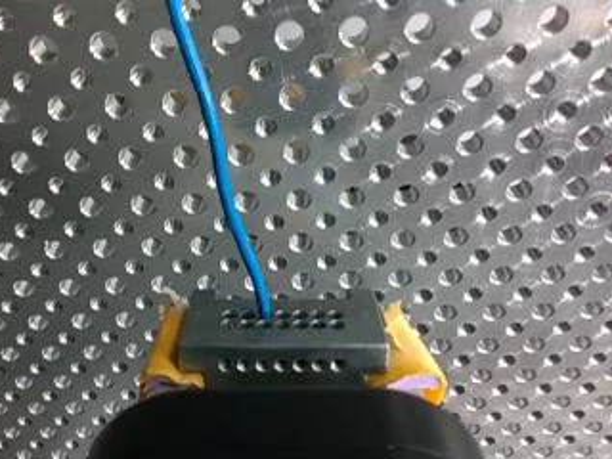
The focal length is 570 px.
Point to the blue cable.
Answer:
[226,194]

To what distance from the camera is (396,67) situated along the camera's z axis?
0.191 metres

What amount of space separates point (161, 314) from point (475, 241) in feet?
0.446

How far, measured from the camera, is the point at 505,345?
263mm

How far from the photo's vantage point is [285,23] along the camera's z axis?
0.182 metres

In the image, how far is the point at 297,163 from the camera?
210 millimetres

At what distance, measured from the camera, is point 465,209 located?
0.222 meters

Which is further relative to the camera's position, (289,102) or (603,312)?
(603,312)

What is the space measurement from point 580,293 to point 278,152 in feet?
0.461

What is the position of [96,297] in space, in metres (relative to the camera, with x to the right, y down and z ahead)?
(-0.091, 0.030, 0.246)

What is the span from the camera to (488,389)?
11.03 inches

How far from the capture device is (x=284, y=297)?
0.249 metres

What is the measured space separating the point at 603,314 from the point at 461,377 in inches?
2.62

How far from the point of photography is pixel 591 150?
0.208m

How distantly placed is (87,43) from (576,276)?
0.205m

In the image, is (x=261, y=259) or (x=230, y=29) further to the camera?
(x=261, y=259)

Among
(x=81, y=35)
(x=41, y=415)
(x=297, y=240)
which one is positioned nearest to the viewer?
(x=81, y=35)

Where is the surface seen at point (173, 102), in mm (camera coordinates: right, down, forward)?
(-46, -44, 197)
